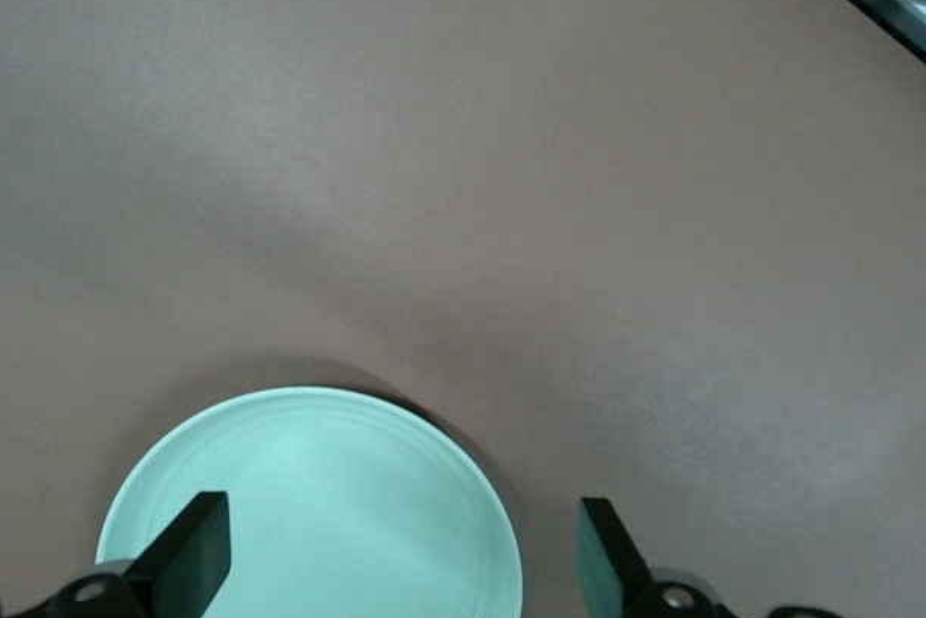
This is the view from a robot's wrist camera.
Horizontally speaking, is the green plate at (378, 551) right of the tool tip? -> no
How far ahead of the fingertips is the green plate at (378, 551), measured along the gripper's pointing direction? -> Roughly 129 millimeters ahead of the tips.
